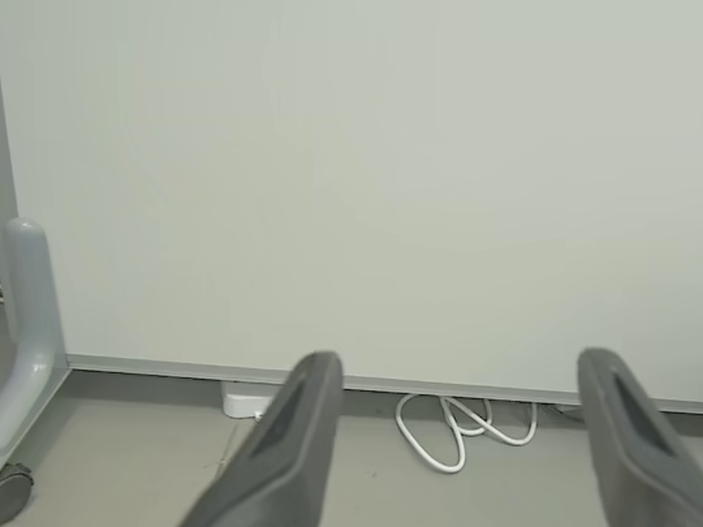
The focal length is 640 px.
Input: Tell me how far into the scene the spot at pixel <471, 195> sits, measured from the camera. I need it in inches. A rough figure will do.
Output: Approx. 27 inches.
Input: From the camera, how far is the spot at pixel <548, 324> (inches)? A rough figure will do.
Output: Approx. 30 inches.
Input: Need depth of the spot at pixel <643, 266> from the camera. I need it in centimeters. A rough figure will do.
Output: Approx. 71 centimeters.
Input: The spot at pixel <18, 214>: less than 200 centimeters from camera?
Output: Yes.
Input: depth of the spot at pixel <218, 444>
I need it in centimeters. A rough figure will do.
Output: Approx. 79 centimeters.
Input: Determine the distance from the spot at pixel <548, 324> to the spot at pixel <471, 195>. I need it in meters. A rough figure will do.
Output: Approx. 0.20 meters.
